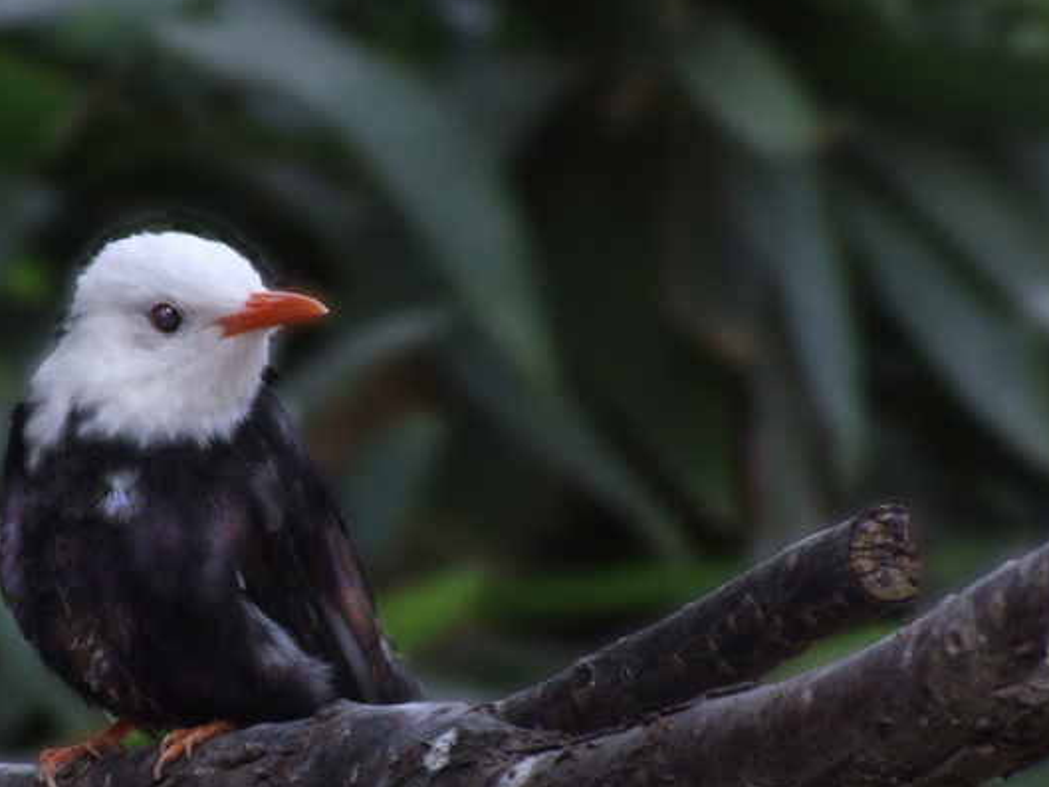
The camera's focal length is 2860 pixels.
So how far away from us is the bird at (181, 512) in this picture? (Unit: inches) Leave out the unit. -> 28.8
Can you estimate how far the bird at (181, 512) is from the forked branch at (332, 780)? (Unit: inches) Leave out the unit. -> 4.5
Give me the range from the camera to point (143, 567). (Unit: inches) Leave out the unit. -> 28.7
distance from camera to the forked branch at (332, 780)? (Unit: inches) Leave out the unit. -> 25.3
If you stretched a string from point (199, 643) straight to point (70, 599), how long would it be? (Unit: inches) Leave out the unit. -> 1.5
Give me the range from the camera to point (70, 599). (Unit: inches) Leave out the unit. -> 29.3
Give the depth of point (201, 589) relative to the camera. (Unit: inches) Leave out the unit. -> 28.7
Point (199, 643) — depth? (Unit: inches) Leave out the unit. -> 28.8
